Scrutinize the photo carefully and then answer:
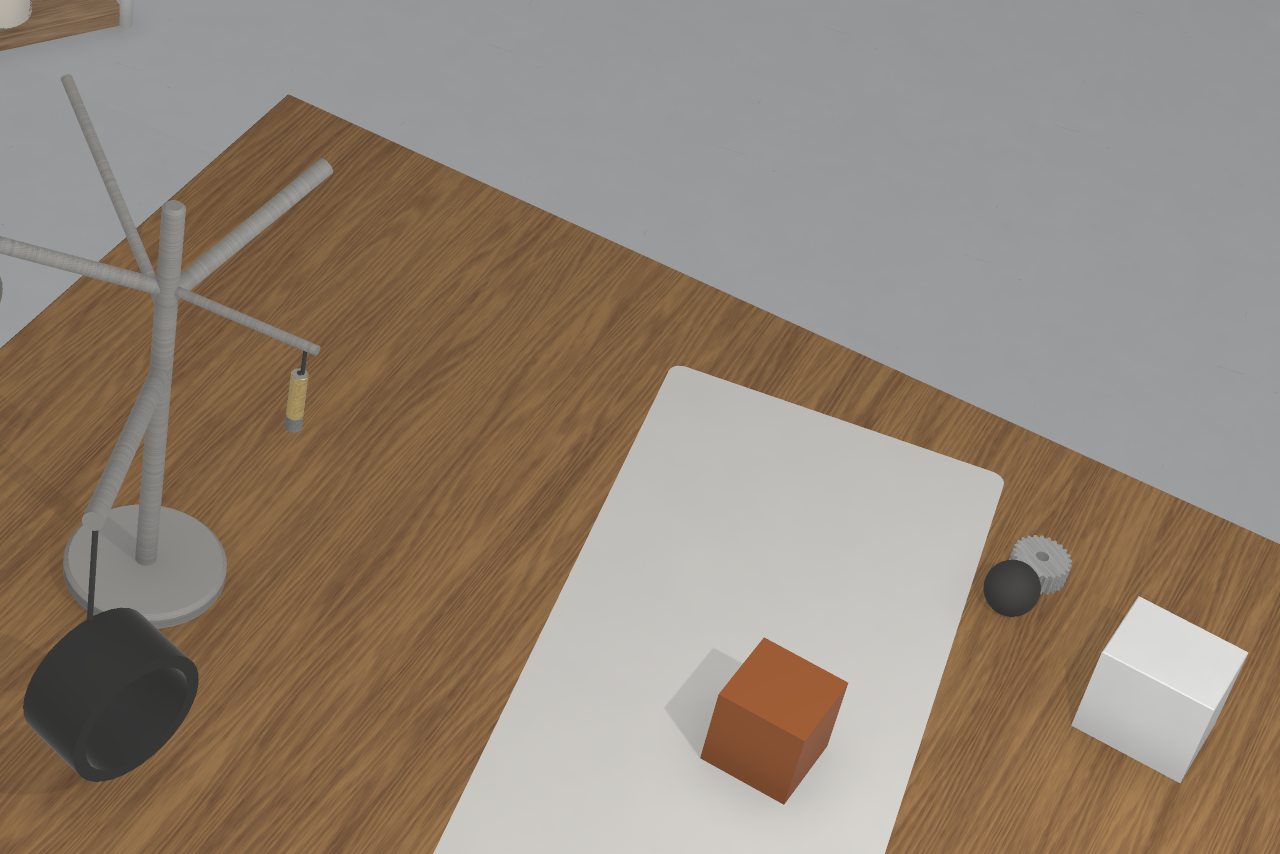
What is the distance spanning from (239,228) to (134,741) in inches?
12.50

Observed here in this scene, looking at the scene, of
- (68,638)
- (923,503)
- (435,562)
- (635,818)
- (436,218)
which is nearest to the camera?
(68,638)

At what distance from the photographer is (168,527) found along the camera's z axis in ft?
6.134

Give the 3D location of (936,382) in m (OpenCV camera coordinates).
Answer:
(0.355, -0.053, 3.365)

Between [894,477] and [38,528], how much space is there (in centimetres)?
61.5

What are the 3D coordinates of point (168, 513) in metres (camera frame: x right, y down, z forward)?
(-0.315, 0.058, 1.879)

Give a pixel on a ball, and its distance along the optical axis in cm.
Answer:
(1012, 588), 194.0 cm

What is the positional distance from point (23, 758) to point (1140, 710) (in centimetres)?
72.2

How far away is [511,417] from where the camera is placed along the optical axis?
2.028 metres

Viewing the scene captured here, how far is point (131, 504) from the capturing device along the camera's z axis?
6.230 ft

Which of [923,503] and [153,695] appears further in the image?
[923,503]

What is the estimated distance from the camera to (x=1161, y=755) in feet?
6.144

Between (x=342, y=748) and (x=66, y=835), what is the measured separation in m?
0.184

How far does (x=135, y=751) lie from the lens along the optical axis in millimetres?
1696

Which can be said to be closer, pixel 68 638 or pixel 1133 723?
pixel 68 638

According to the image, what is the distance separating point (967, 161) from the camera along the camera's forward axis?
3.709 meters

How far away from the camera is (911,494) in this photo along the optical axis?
2.042 meters

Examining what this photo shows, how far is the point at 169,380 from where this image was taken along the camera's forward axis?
1736mm
